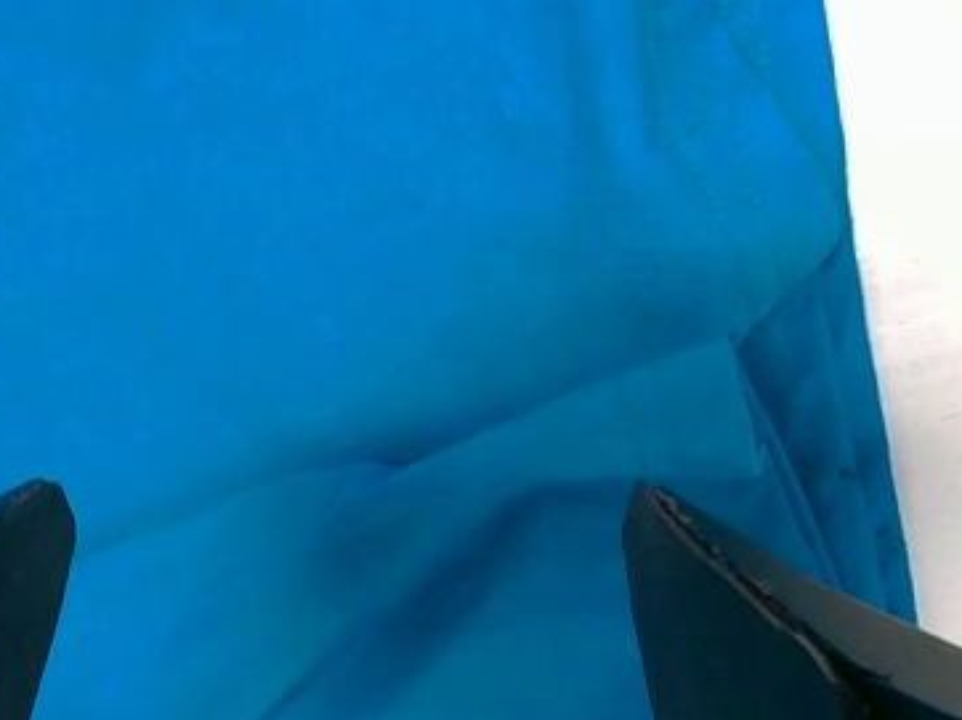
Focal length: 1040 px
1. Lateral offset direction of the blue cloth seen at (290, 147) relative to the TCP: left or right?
left
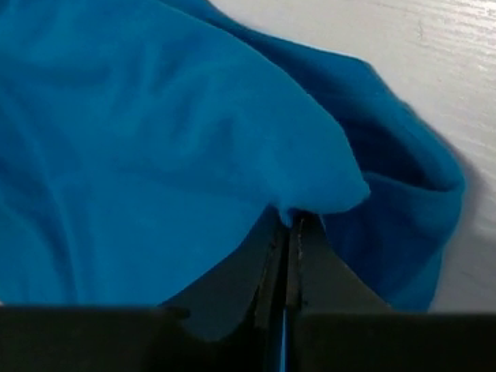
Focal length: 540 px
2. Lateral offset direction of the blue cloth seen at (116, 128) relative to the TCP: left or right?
left
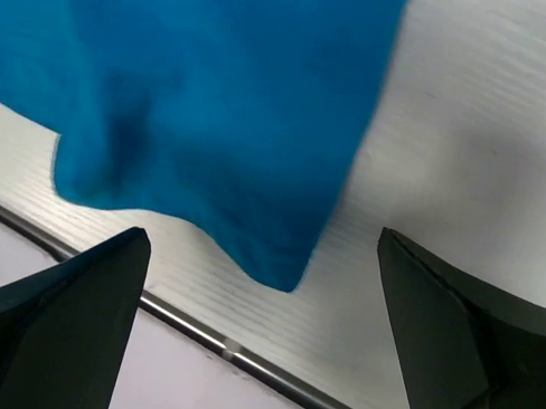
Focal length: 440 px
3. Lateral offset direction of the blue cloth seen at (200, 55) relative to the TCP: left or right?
left
